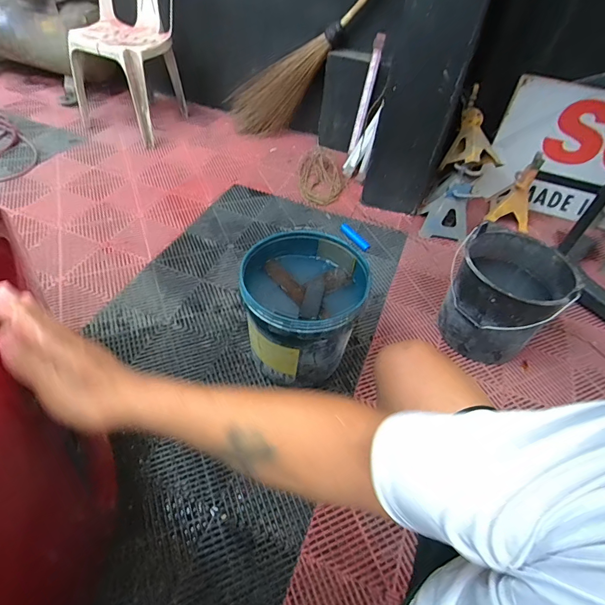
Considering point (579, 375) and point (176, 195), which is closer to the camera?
point (579, 375)

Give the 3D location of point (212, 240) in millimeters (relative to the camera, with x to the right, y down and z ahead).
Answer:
(-347, -241, 1459)

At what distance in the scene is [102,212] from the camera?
59.69 inches

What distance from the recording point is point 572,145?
193.3cm

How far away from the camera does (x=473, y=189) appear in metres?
1.766

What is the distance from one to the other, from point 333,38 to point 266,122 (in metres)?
0.516

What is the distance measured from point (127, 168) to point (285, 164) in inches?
29.15

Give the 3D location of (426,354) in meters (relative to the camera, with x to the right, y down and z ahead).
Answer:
(0.211, 0.089, 0.644)

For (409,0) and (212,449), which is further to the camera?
(409,0)

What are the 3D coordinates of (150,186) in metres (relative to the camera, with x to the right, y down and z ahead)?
(-0.663, -0.508, 1.654)

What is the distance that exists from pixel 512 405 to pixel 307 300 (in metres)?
0.684

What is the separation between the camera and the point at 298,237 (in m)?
1.008

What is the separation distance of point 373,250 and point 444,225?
1.166 ft

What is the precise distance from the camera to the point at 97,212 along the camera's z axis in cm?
150.6

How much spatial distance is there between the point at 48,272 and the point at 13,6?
1690mm

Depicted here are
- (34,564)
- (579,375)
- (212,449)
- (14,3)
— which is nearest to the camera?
(212,449)

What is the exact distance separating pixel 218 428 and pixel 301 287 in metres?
0.637

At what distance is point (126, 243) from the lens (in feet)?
4.619

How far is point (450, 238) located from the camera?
5.309 feet

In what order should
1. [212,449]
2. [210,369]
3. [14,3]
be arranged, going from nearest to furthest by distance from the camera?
[212,449]
[210,369]
[14,3]

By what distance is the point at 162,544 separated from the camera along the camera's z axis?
786 millimetres

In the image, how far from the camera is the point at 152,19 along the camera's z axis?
1.950m

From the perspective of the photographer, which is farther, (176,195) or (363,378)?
(176,195)
